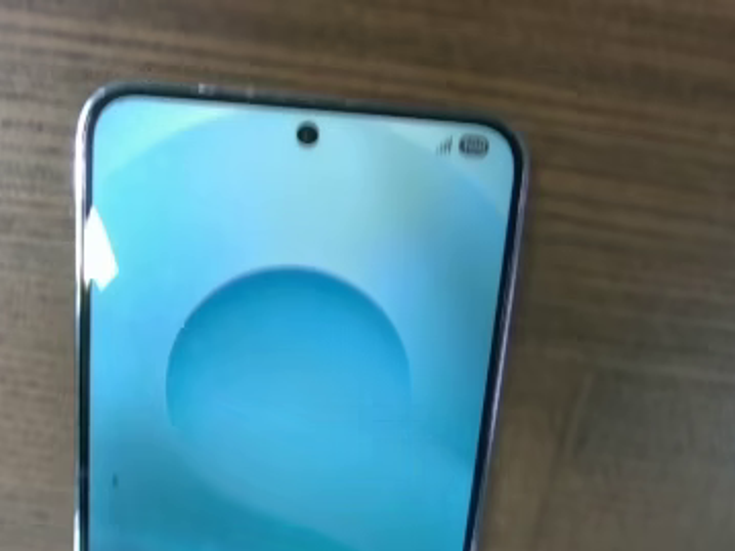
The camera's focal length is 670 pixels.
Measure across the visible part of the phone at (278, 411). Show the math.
Real span ≈ 7.4 cm
Opposite edges: (79, 411), (495, 413)
Span in pixels = √((495 - 79)² + (413 - 411)²) = 416 px
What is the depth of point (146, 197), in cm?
10.6
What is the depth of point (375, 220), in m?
0.109
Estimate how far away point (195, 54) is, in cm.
10.7
